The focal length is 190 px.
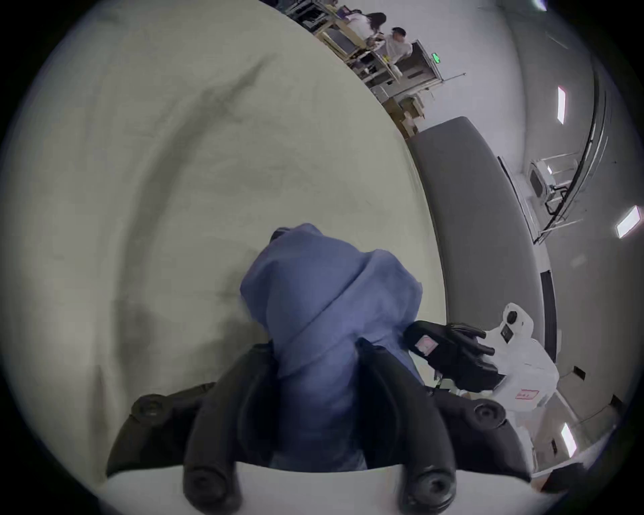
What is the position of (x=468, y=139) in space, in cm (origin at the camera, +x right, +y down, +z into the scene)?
(87.5, -71.2, 77.4)

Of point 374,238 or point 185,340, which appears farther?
point 374,238

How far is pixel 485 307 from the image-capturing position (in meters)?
0.624

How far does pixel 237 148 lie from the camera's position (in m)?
0.141

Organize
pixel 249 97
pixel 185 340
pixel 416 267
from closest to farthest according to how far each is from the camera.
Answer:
pixel 185 340, pixel 249 97, pixel 416 267

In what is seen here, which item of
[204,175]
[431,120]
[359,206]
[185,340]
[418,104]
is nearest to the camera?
[185,340]

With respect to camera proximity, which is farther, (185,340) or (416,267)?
(416,267)

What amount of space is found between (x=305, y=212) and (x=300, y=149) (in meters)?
0.086

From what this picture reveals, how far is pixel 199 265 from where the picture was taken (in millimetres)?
105

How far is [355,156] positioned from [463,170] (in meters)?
0.905

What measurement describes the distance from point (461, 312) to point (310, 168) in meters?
0.892

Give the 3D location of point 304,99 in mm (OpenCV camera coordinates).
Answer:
(-29, -262, 243)

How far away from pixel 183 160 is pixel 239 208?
0.060m

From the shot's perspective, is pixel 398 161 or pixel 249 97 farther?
pixel 398 161

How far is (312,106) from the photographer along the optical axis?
0.255m

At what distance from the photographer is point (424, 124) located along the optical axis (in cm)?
495.0

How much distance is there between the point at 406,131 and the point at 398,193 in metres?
5.175

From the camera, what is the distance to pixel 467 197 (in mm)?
764

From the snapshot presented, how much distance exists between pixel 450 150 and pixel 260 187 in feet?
4.051

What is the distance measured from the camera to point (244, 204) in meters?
0.138

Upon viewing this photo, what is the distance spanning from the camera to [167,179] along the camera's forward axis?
94 mm

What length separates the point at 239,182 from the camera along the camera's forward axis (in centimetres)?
13.9

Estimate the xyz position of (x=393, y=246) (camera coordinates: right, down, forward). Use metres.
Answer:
(0.140, -0.023, 0.355)
